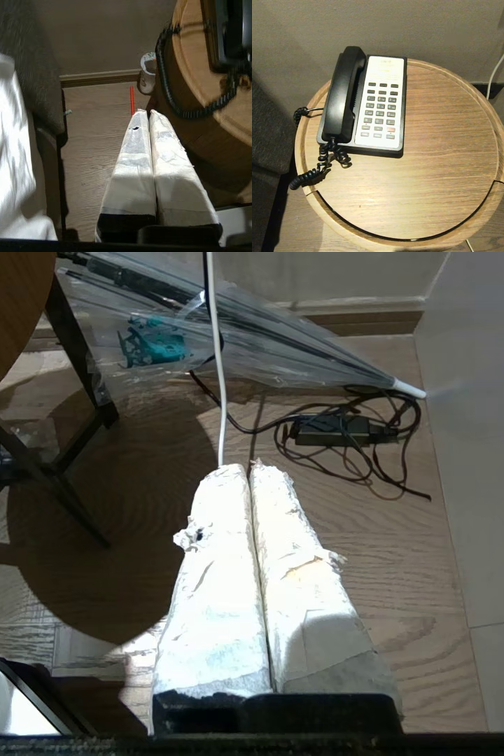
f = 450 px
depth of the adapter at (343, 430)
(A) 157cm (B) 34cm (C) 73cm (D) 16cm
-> (C)
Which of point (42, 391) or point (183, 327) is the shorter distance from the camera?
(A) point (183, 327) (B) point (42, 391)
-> (A)
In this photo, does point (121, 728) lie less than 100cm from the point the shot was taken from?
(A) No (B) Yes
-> (B)
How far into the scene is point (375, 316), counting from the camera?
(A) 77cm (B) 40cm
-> (A)
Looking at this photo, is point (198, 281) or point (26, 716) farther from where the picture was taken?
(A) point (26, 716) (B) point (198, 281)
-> (B)
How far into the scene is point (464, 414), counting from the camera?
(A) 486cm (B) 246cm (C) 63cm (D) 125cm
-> (C)
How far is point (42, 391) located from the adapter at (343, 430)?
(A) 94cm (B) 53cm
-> (B)
